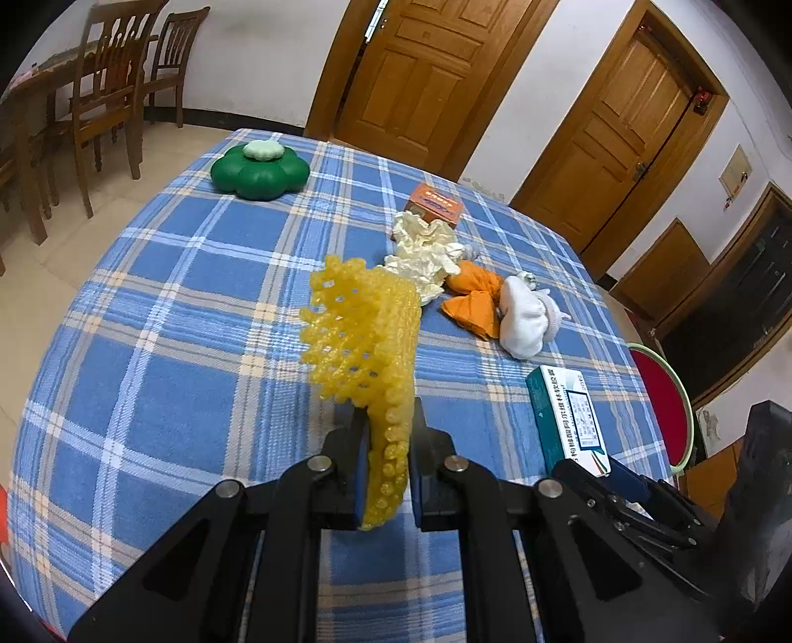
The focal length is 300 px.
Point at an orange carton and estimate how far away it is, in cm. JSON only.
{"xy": [436, 204], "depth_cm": 23.6}
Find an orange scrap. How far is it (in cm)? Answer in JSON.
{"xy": [470, 302], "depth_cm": 21.9}
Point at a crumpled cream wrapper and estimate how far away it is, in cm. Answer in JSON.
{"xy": [426, 252], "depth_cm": 19.9}
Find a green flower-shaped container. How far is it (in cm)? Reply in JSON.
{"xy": [260, 171], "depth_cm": 21.8}
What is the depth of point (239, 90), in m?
1.29
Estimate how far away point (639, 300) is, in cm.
197.5
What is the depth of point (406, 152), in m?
1.77
